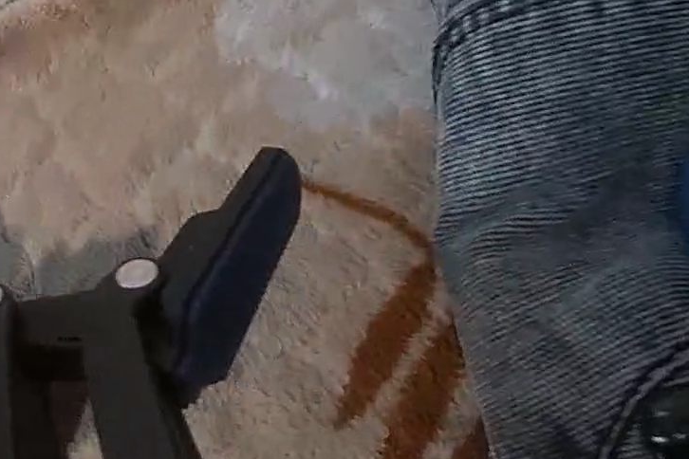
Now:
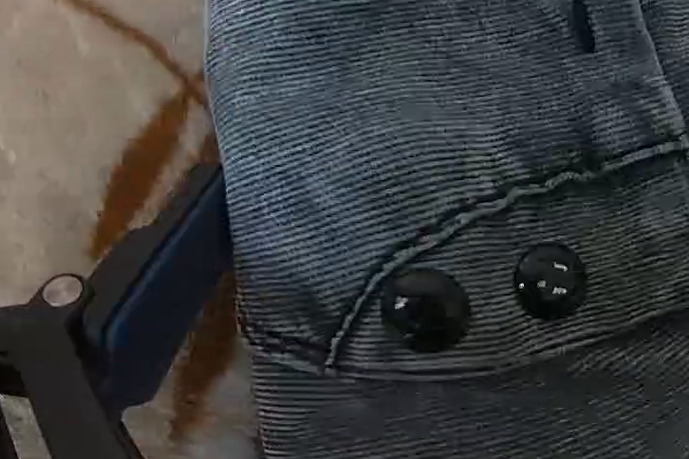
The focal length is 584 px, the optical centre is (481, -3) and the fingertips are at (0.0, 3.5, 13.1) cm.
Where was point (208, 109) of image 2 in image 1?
[448, 273]
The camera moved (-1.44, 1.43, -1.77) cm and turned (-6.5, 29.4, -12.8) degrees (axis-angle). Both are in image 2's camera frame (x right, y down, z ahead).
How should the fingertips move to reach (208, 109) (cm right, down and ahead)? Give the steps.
Same point in image 1: (448, 273)
Lens distortion: too large to triangulate
Depth ≈ 12.8 cm
Right of the camera ≈ -6.6 cm
Down from the camera ≈ 2.7 cm
From the fingertips = (right, down, depth) - fingertips = (-6.6, 2.7, 12.8) - (0.0, 3.5, 13.1) = (-6.6, -0.8, -0.3) cm
Between the fingers? no
